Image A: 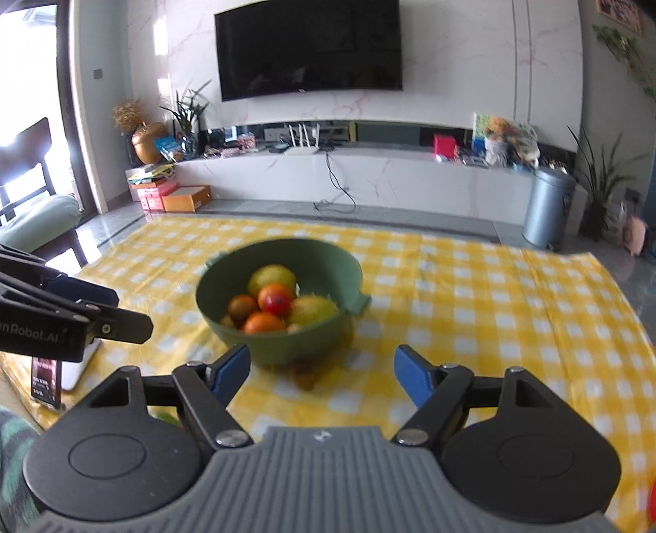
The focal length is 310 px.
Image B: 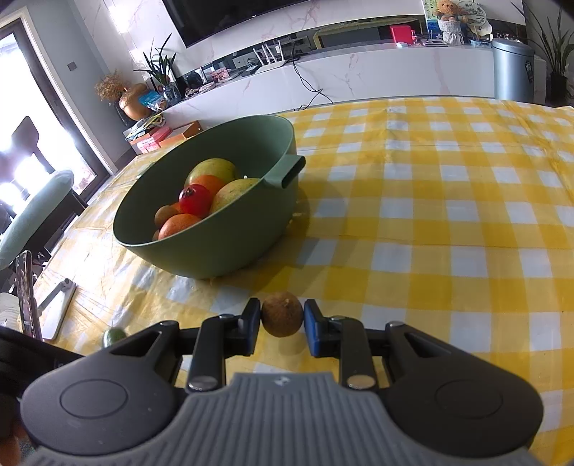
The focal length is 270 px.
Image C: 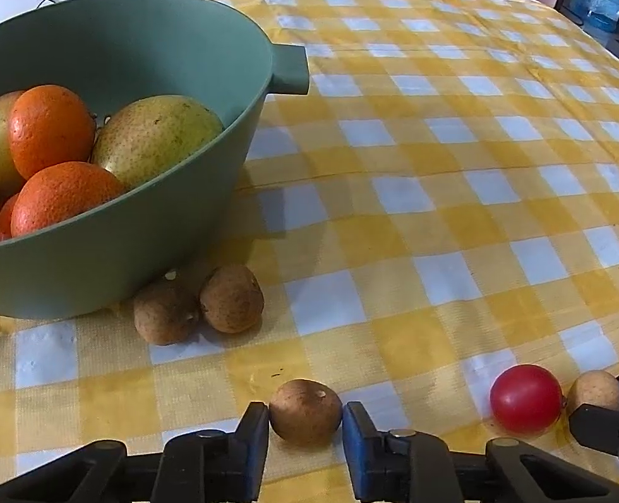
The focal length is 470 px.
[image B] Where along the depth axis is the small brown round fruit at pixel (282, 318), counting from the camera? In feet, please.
0.4 feet from the camera.
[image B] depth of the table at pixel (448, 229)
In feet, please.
Depth: 0.6 feet.
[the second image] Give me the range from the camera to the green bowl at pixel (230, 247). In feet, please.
Around 0.6 feet.
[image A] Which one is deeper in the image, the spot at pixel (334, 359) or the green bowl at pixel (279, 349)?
The spot at pixel (334, 359) is further.
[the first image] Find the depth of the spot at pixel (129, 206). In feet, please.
The spot at pixel (129, 206) sits about 7.4 feet away.
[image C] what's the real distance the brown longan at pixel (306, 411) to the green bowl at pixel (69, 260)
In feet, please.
I'd say 0.3 feet.
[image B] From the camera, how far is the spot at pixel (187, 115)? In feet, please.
The camera is 6.1 feet from the spot at pixel (187, 115).
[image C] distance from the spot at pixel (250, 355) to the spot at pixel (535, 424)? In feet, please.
Around 0.4 feet, point to point.
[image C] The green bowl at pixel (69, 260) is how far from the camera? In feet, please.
Maybe 0.4 feet.
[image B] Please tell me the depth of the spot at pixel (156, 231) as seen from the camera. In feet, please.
Its depth is about 0.9 feet.
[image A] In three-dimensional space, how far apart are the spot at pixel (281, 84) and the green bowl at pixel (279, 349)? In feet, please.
Around 6.1 feet.
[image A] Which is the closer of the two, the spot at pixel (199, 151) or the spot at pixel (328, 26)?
That's the spot at pixel (328, 26).
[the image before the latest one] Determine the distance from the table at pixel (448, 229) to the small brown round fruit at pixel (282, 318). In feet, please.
Roughly 0.5 feet in a straight line.
